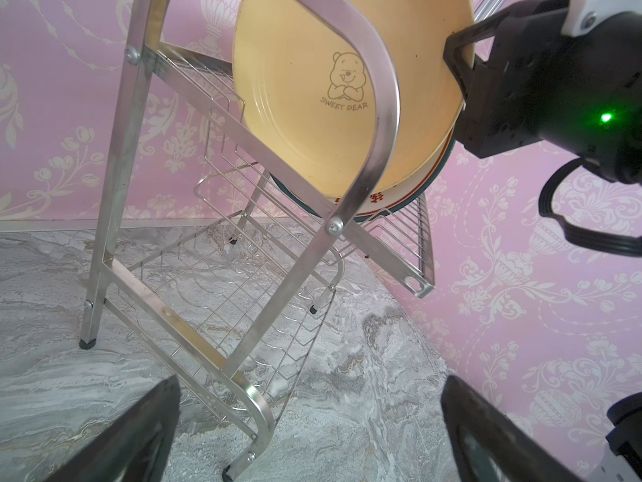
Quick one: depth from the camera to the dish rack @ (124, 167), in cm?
~20.3 cm
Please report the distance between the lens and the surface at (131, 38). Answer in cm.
~15.7 cm
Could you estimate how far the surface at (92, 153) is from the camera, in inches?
~15.3 in
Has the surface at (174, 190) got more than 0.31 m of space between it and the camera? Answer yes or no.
Yes
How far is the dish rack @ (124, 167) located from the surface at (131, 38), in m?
~0.085 m
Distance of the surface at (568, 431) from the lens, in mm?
~672 mm
